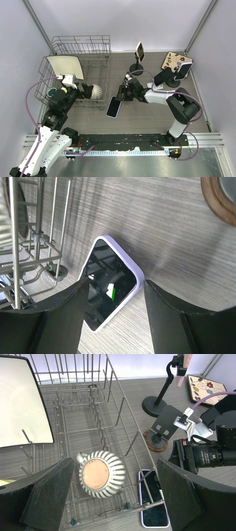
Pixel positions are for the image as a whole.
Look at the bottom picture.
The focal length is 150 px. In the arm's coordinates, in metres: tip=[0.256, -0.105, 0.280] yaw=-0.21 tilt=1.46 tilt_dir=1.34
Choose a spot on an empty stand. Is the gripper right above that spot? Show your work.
Empty stand: pixel (162, 425)
Spot straight below the gripper: (102, 497)
Error right in the image ≈ 0.173 m
Error up in the image ≈ 0.220 m
Image right, in the arm's axes = (cos(yaw), sin(yaw)) = (cos(-0.21), sin(-0.21)) = (0.978, -0.208)
Image up, in the arm's axes = (-sin(yaw), cos(yaw)) = (0.208, 0.978)
Move = error right · image right + error up · image up = 0.173 · (0.978, -0.208) + 0.220 · (0.208, 0.978) = (0.215, 0.179) m
New position = tip + move = (0.256, -0.105) + (0.215, 0.179) = (0.471, 0.074) m
Distance to move = √(0.215² + 0.179²) = 0.280 m
Lined up (within 0.02 m)? 0.280 ≥ 0.02, so no
